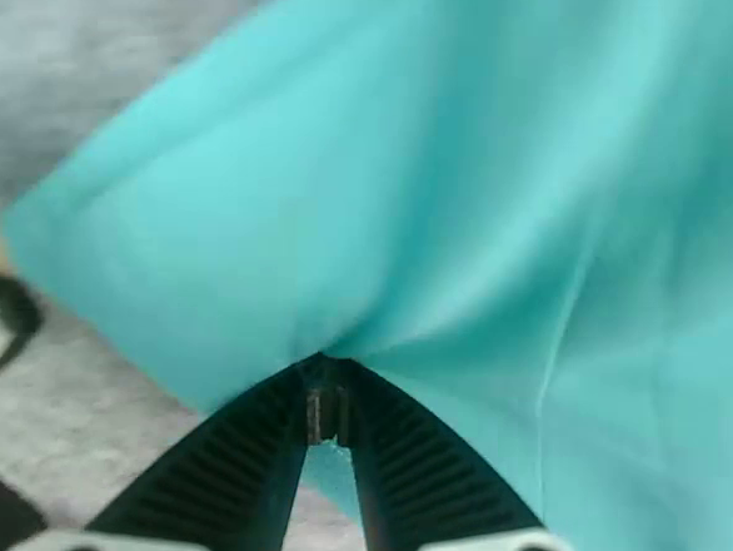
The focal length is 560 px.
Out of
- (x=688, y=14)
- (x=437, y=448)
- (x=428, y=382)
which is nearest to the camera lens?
(x=688, y=14)

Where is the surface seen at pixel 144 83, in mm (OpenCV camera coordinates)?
(-32, -28, 83)

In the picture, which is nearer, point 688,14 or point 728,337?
point 688,14

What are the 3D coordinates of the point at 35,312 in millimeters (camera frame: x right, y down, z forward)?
(-70, 8, 120)

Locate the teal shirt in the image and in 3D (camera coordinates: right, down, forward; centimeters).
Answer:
(459, 202), at (1.5, -1.2, 9.0)

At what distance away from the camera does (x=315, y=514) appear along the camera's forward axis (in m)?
0.167

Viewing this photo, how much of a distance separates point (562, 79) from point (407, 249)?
3.6 cm

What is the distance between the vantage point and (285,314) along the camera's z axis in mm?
109

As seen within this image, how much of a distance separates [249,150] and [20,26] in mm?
35

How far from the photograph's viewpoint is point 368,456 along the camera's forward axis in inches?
3.85

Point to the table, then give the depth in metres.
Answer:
(69, 51), 0.081 metres

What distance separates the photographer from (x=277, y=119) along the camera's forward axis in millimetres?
85

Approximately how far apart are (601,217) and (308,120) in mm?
49

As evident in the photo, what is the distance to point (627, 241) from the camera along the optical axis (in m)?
0.095

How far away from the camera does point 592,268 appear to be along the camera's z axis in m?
0.096

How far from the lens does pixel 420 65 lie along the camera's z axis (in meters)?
0.079

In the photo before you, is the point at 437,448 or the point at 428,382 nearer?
the point at 437,448

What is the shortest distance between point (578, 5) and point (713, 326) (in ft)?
0.215

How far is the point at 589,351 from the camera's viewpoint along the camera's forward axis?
0.108 meters
